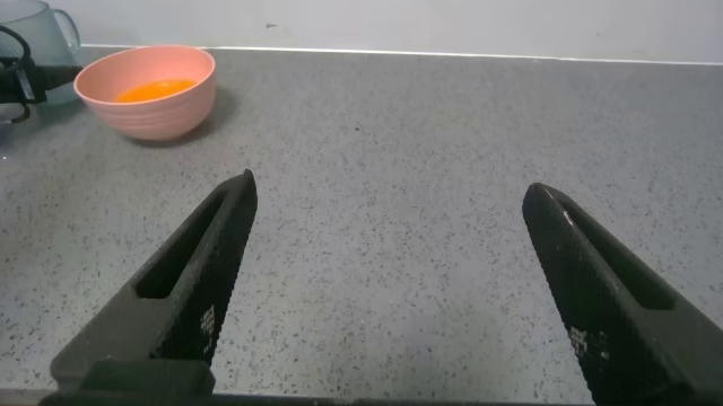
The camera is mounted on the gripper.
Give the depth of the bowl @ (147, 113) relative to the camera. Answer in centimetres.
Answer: 37.4 cm
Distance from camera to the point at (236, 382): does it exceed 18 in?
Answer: nope
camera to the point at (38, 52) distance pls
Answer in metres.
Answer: 0.431 m
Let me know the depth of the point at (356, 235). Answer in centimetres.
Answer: 33.2 cm
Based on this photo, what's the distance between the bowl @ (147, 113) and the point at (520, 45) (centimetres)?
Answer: 56.1 cm
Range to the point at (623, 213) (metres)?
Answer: 0.352 m
